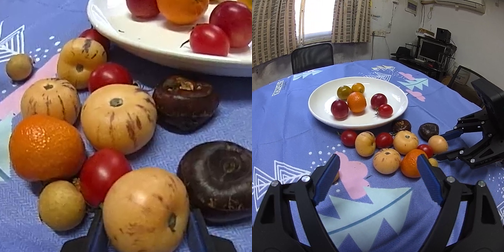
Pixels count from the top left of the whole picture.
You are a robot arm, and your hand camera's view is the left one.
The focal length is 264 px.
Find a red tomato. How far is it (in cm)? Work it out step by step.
Location: (104, 174)
Edges: (82, 194), (119, 153)
Span in the image = sqrt((119 - 82)^2 + (194 - 153)^2) = 55 px
True span ≈ 2.9 cm
Distance from the camera = focal length * true span / span in the image = 264 * 2.9 / 55 = 13.9 cm
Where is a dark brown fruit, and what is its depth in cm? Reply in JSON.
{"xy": [224, 187], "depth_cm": 11.8}
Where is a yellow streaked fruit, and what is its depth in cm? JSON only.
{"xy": [146, 214], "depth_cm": 10.2}
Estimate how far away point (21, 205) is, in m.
0.147
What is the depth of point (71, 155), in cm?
13.6
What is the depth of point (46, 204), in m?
0.125
